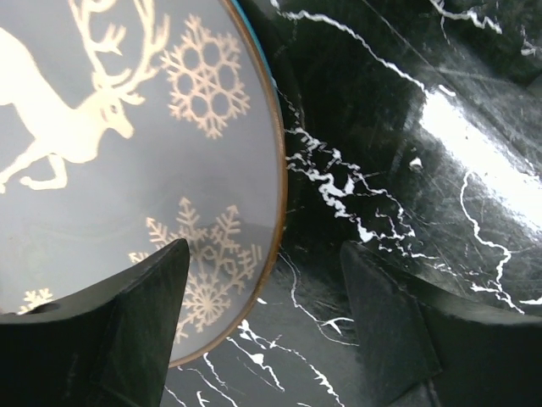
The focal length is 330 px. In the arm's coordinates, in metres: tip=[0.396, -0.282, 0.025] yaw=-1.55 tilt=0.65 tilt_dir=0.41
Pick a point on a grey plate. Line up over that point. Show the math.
Grey plate: pixel (141, 127)
Spot straight below the gripper: (267, 249)
Gap right in the image ~ -0.057 m
Gap up in the image ~ 0.052 m
Image right, in the arm's axes = (cos(yaw), sin(yaw)) = (cos(-1.55), sin(-1.55)) = (0.021, -1.000)
Image up, in the arm's axes = (-sin(yaw), cos(yaw)) = (1.000, 0.021)
Move = gap right * image right + gap up * image up = -0.057 * (0.021, -1.000) + 0.052 * (1.000, 0.021) = (0.051, 0.058) m
Goal = tip + move = (0.396, -0.282) + (0.051, 0.058) = (0.447, -0.224) m
Distance to move = sqrt(0.051**2 + 0.058**2) = 0.077 m
Lined up before the move (within 0.02 m)? 0.077 >= 0.02, so no
